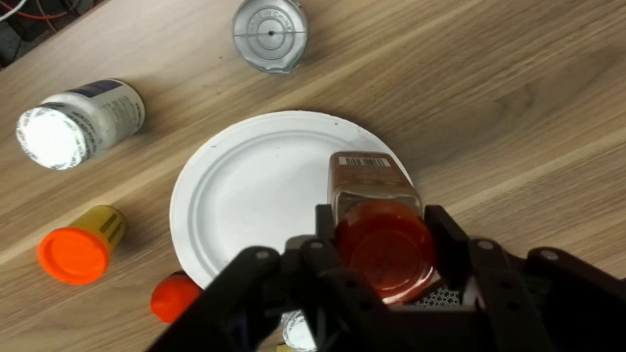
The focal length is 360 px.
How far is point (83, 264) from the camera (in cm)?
28.9
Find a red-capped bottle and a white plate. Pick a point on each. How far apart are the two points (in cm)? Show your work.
Red-capped bottle: pixel (378, 208), depth: about 14.9 cm
White plate: pixel (254, 195), depth: about 32.2 cm
Offset across the image: about 8.1 cm
Depth offset = 32.2 - 14.9 = 17.3 cm
Straight-line distance = sqrt(offset across the image^2 + depth offset^2) = sqrt(8.1^2 + 17.3^2) = 19.1 cm
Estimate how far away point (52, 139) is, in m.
0.21
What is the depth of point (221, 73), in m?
0.28
